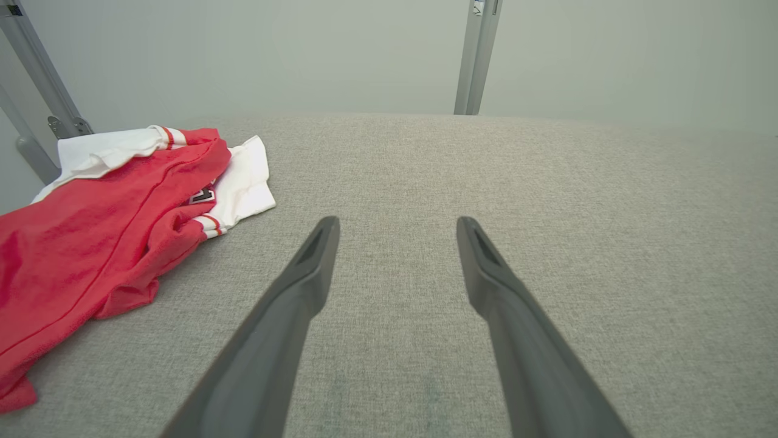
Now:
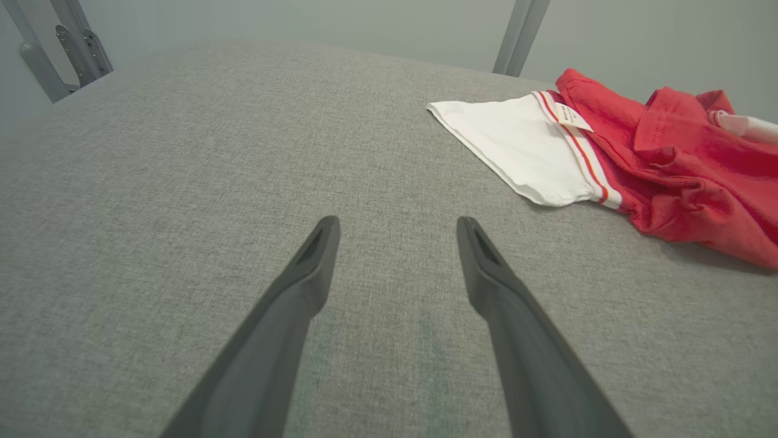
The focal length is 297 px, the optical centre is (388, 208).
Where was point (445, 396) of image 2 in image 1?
[412, 405]
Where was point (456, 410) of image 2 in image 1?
[421, 415]
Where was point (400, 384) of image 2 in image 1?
[373, 400]
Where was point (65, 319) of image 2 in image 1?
[94, 383]
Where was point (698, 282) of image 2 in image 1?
[626, 278]
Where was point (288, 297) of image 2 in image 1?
on the gripper
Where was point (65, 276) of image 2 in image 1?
[91, 348]
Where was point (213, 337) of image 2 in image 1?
hidden
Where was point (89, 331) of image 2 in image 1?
[116, 390]
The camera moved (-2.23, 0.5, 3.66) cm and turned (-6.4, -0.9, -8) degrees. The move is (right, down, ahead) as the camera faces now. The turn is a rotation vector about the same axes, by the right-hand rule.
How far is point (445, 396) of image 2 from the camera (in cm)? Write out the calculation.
In image 1: (412, 405)
Lens distortion: small
Corrected for the turn = (412, 405) rotated by (6.4, 0.9, 8) degrees = (391, 362)
Shift in x = 391 - 445 = -54 px
Pixels from centre = 391 - 388 = 3 px
Depth = (focal length * move right - pixels from centre * move ahead) / shift = (297 * (-2.23) - 3 * 3.66) / (-54) = (-662.31 - 10.98) / (-54) = -673.29 / (-54) = 12.5 cm
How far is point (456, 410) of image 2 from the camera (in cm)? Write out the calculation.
In image 1: (421, 415)
Lens distortion: small
Corrected for the turn = (421, 415) rotated by (6.4, 0.9, 8) degrees = (398, 372)
Shift in x = 398 - 456 = -58 px
Pixels from centre = 398 - 388 = 10 px
Depth = (focal length * move right - pixels from centre * move ahead) / shift = (297 * (-2.23) - 10 * 3.66) / (-58) = (-662.31 - 36.6) / (-58) = -698.91 / (-58) = 12.1 cm
